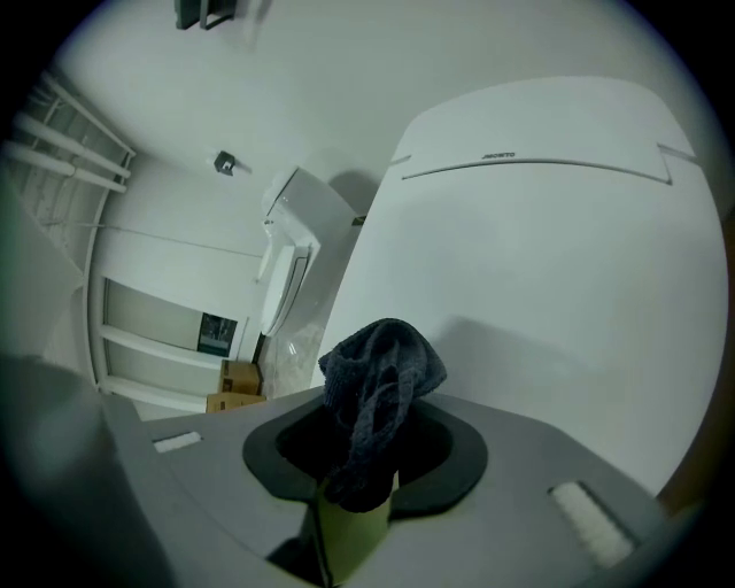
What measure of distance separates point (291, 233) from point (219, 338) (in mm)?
2318

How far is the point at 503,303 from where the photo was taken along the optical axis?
10.3 centimetres

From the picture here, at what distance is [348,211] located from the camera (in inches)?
26.69

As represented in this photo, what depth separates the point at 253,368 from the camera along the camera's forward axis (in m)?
2.098

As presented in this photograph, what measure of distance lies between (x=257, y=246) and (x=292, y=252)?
1745mm

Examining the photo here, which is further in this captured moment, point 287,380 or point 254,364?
point 254,364

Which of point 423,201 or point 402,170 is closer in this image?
point 423,201

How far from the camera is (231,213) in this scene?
63.90 inches

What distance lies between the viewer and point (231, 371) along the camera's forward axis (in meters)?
1.770

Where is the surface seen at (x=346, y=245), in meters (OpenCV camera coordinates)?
(-0.096, -0.249, 0.768)

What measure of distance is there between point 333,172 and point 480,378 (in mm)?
960

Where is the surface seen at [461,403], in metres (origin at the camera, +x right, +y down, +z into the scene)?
(0.047, 0.052, 0.072)

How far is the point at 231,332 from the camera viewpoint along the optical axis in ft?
6.936

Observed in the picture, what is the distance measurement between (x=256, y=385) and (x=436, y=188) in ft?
8.377

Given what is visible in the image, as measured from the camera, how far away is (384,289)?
0.194 metres

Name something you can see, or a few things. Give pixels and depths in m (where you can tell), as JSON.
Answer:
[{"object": "brush", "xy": [351, 535]}, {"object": "dark blue cloth", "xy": [378, 378], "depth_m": 0.080}]

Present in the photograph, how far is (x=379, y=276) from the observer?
205 mm

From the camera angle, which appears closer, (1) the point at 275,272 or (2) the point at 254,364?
(1) the point at 275,272
